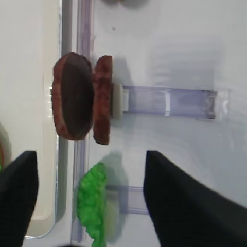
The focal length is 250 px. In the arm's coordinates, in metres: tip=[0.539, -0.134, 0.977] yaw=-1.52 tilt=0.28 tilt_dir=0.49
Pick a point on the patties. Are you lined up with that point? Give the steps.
Patties: pixel (80, 98)
Spot straight below the gripper: (104, 129)
Error right in the picture ≈ -0.027 m
Error up in the picture ≈ 0.024 m
Picture right, in the arm's axes = (cos(yaw), sin(yaw)) = (cos(-1.52), sin(-1.52)) = (0.051, -0.999)
Picture up, in the arm's axes = (-sin(yaw), cos(yaw)) = (0.999, 0.051)
Move = error right * picture right + error up * picture up = -0.027 * (0.051, -0.999) + 0.024 * (0.999, 0.051) = (0.023, 0.028) m
Target = tip + move = (0.539, -0.134) + (0.023, 0.028) = (0.562, -0.106) m
Distance to move = sqrt(0.023^2 + 0.028^2) = 0.036 m
Lined up (within 0.02 m)? 0.036 >= 0.02, so no
